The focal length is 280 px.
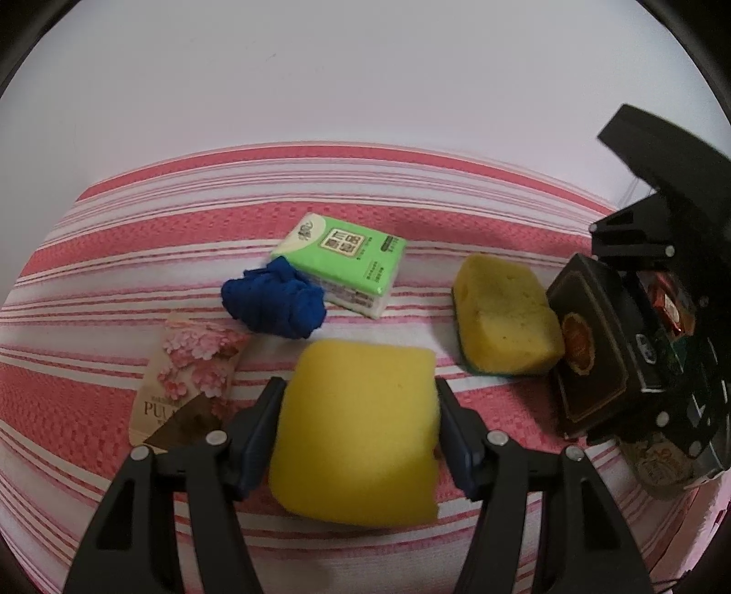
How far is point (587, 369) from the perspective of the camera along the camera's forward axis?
110 millimetres

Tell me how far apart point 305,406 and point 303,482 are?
0.028 m

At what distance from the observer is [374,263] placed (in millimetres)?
150

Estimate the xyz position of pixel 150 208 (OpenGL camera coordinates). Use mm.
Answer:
(-212, 102, -214)

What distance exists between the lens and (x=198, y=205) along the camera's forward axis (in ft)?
0.708

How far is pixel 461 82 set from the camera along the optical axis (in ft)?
0.892

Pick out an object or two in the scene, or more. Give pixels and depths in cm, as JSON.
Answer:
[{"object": "yellow sponge", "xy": [360, 430], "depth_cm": 8.8}]

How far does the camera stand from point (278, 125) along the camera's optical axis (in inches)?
11.93

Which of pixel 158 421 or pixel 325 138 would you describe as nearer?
pixel 158 421

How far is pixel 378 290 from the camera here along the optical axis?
5.57 inches

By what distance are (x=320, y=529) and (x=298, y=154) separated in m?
0.344

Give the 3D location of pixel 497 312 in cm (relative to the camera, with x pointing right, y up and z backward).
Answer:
(7.3, -0.2, -13.5)

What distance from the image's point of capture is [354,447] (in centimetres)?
8.4

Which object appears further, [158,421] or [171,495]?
[158,421]

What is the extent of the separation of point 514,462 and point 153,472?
0.106m

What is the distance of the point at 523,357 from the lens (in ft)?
0.414

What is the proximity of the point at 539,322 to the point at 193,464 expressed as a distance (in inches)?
6.71
